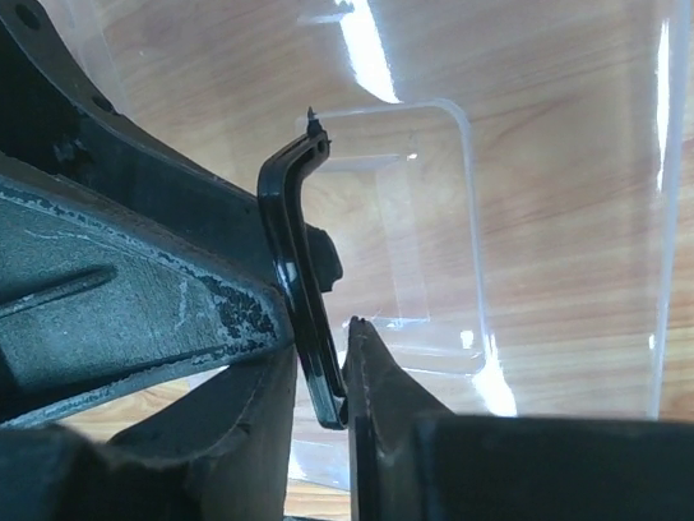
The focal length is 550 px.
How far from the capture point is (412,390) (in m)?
0.093

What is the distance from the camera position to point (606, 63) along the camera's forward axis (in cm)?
16.0

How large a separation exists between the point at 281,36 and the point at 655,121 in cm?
12.8

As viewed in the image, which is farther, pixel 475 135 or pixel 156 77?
pixel 156 77

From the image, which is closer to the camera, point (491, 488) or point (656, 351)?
point (491, 488)

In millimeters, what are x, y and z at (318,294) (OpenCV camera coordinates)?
(-7, 8, 132)

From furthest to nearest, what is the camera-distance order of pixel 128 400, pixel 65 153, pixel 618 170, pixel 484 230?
pixel 128 400 → pixel 484 230 → pixel 618 170 → pixel 65 153

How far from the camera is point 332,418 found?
136 millimetres

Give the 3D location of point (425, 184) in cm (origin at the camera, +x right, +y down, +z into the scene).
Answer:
(2.8, -2.8, 20.0)

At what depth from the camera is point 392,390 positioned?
0.093 metres

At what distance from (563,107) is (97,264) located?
0.141 meters

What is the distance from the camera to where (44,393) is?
11.4 centimetres

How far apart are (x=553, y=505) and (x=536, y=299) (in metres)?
0.177

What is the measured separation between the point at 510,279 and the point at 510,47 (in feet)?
0.259

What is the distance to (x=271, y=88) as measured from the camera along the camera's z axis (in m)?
0.212

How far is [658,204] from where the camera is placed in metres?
0.169

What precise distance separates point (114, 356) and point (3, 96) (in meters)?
0.084

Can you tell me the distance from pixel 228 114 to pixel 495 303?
5.14 inches

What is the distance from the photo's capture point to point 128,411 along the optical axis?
352 mm

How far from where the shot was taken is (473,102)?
0.181 meters

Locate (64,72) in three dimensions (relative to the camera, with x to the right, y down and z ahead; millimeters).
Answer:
(-78, -52, 149)

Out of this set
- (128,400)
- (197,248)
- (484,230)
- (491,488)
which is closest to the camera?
(491,488)

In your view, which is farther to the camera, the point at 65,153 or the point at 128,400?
the point at 128,400
